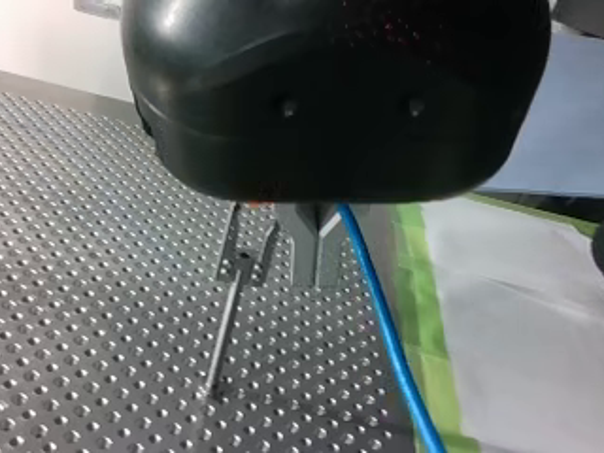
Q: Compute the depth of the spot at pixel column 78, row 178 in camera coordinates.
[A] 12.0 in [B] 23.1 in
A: B
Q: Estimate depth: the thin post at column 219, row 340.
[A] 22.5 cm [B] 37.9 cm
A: B
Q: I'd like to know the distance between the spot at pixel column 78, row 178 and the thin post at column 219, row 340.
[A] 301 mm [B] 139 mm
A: A
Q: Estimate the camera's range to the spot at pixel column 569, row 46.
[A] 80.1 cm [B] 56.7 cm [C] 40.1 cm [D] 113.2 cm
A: D
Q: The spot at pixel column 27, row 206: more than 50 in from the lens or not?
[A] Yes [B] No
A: B
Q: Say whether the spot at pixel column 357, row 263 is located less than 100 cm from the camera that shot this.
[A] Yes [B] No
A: A
